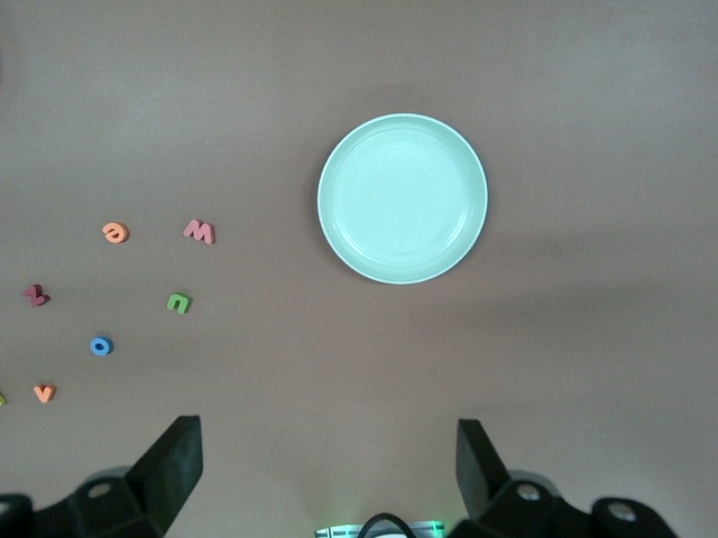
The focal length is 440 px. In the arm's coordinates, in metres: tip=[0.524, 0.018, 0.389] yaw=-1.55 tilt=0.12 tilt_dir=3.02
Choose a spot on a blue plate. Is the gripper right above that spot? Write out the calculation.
Blue plate: at (402, 198)
Where the gripper would land: (354, 248)
Error right in the picture: about 0.058 m
Error up in the picture: about 0.060 m
Picture right, in the arm's axes = (cos(yaw), sin(yaw)) = (cos(-1.55), sin(-1.55)) = (0.021, -1.000)
Picture up, in the arm's axes = (-sin(yaw), cos(yaw)) = (1.000, 0.021)
Move = error right * picture right + error up * picture up = 0.058 * (0.021, -1.000) + 0.060 * (1.000, 0.021) = (0.061, -0.057) m
New position = tip + move = (0.524, 0.018) + (0.061, -0.057) = (0.585, -0.039) m
Length of the move = sqrt(0.061^2 + (-0.057)^2) = 0.083 m
Lined up (within 0.02 m)? 0.083 >= 0.02, so no
